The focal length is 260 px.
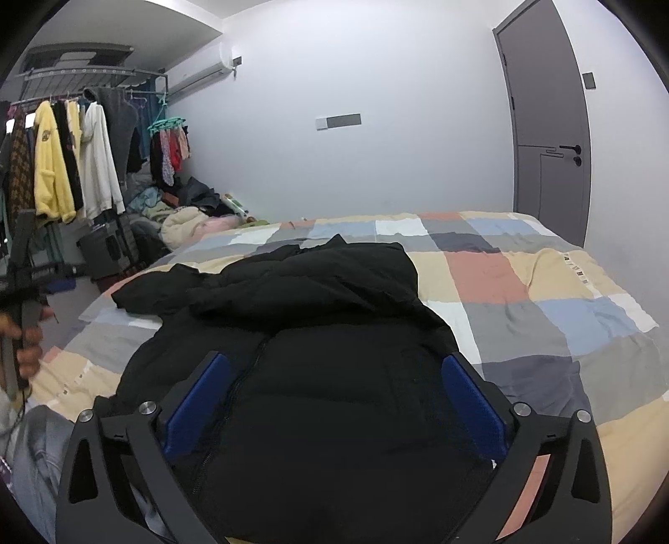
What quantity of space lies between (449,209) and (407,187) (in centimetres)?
34.1

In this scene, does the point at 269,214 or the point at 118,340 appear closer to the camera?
the point at 118,340

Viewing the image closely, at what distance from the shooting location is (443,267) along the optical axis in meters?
0.53

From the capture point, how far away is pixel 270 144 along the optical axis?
162.1 cm

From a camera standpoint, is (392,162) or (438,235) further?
(392,162)

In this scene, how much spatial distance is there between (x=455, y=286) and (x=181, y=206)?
1.88 m

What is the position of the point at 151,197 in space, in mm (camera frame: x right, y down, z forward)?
(-1353, -609, 1505)

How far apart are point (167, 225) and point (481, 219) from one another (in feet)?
6.13

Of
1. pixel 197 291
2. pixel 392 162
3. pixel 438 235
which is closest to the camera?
pixel 197 291

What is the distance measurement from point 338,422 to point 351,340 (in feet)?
0.42

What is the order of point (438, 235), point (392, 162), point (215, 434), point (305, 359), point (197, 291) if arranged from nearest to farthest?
point (215, 434)
point (305, 359)
point (197, 291)
point (438, 235)
point (392, 162)

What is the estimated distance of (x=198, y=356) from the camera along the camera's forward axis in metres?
0.32

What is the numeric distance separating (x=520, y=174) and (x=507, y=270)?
1385mm

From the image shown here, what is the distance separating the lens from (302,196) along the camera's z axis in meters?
1.79

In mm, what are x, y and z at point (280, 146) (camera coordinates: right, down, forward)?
(-370, -933, 1623)

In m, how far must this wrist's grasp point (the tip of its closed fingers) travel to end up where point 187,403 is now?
0.08

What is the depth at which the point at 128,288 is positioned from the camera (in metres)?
0.54

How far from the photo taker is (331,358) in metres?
0.29

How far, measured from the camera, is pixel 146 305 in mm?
476

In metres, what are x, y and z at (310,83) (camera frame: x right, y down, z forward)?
(-0.147, -1.319, 1.367)

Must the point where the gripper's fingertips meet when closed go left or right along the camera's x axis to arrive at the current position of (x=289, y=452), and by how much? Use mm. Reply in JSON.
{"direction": "left", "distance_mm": 39}

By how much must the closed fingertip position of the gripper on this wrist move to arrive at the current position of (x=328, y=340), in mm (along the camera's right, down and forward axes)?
(-7, 44, 198)

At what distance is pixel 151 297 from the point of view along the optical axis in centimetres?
47.7

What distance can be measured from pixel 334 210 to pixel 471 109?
125.1 cm

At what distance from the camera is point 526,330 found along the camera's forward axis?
0.31 metres

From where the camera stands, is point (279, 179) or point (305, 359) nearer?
point (305, 359)

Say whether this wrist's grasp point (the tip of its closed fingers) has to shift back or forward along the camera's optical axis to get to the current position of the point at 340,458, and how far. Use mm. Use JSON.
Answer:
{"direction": "forward", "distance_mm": 50}
